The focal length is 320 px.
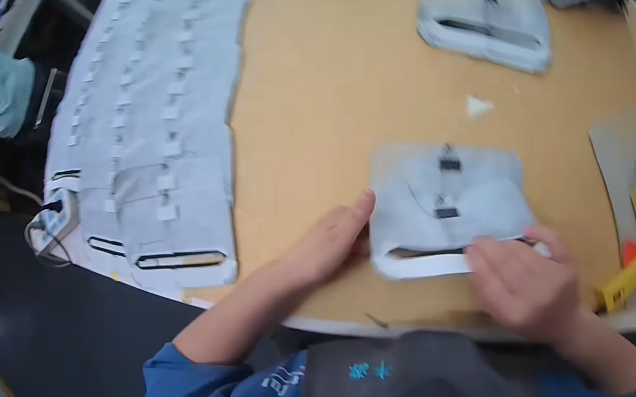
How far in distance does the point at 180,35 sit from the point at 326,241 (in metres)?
0.431

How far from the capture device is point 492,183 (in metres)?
0.346

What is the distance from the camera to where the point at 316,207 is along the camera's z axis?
1.267ft

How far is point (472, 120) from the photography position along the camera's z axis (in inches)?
14.62

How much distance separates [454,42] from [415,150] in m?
0.172

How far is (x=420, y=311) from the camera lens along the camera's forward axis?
0.354 metres

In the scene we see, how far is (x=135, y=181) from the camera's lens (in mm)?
432

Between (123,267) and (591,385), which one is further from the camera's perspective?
(123,267)

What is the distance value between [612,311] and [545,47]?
1.303 ft

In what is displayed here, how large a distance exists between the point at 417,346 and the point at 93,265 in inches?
20.88

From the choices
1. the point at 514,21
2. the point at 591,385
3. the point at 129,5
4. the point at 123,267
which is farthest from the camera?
the point at 129,5

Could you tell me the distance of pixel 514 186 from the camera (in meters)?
0.337

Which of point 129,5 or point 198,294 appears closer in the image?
point 198,294

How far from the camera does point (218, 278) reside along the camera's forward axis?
402 mm

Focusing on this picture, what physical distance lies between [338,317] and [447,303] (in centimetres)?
13.4

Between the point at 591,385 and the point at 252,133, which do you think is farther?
the point at 252,133

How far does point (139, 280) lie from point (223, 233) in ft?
0.585

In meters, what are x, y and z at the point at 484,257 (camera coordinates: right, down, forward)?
(0.141, 0.052, 0.249)

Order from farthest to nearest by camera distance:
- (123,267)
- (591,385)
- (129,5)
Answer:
(129,5) > (123,267) > (591,385)

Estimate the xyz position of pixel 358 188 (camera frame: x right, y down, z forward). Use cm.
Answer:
(4.9, -1.1, 38.5)

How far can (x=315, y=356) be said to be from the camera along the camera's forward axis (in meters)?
0.284

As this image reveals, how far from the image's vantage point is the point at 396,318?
1.189ft

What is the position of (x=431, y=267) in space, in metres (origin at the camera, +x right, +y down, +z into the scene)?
(0.101, 0.063, 0.273)
